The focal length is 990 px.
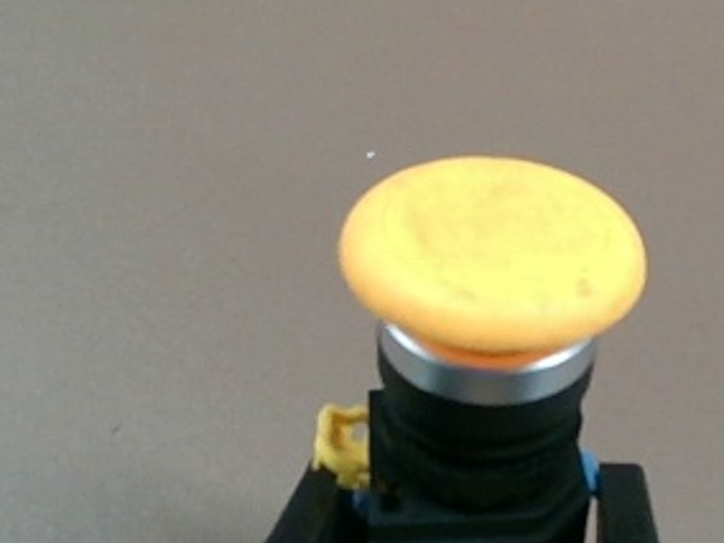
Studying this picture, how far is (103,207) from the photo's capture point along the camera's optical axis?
0.286 m

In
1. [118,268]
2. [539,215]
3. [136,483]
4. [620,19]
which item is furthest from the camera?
[620,19]

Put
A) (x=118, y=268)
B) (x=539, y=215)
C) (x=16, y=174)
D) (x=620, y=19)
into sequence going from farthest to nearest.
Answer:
(x=620, y=19), (x=16, y=174), (x=118, y=268), (x=539, y=215)

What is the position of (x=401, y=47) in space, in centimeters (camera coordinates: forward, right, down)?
(32.3, 1.3, -7.4)

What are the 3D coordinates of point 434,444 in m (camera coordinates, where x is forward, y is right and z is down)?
(0.136, 0.010, 0.023)

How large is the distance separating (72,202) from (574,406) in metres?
0.190

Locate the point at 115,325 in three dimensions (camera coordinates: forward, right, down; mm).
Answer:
(261, -59, 13)

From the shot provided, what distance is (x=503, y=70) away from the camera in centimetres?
31.4

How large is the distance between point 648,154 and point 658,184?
1.3cm

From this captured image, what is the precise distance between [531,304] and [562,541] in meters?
0.043

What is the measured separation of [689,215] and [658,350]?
0.048m

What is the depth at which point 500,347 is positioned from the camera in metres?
0.120

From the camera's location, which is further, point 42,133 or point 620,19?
point 620,19

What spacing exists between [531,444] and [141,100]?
0.697 feet

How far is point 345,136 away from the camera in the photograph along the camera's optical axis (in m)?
0.299

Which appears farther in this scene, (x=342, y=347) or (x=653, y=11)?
(x=653, y=11)

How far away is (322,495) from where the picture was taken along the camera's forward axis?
0.507ft

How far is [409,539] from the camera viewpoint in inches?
5.57

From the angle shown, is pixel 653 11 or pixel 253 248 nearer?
pixel 253 248

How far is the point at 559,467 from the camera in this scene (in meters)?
0.141

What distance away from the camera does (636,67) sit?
312 mm

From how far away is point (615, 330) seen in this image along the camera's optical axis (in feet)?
0.822

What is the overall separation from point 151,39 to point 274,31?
0.127 ft
